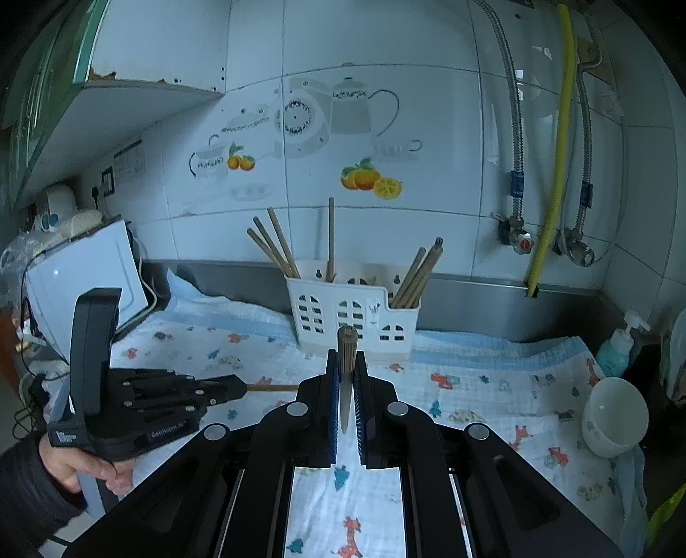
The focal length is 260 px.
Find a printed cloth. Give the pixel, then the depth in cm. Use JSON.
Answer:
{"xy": [493, 386], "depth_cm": 33.8}

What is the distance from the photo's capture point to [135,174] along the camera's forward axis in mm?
488

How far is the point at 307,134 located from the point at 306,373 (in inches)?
15.33

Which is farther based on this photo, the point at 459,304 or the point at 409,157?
the point at 459,304

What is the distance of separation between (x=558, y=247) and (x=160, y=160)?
849mm

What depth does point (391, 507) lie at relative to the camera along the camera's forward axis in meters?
0.203

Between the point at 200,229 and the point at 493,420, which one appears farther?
the point at 200,229

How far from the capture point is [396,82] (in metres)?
0.311

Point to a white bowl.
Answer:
(613,416)

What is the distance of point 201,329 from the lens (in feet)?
1.632

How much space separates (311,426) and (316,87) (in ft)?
1.524

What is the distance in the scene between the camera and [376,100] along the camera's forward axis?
33.3 cm

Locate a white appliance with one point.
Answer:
(82,279)

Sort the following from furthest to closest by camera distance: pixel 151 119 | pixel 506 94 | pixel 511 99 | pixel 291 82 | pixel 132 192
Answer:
pixel 132 192 → pixel 151 119 → pixel 291 82 → pixel 506 94 → pixel 511 99

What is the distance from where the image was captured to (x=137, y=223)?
22.05 inches

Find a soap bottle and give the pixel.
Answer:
[615,348]

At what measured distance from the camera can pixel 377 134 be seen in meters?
0.361

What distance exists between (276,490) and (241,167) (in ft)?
1.668

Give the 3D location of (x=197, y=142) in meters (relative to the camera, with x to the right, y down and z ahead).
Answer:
(-0.300, -0.310, 0.422)

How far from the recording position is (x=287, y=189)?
43.7cm

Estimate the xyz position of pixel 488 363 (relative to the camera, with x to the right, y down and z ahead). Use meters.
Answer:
(0.246, 0.120, 0.384)
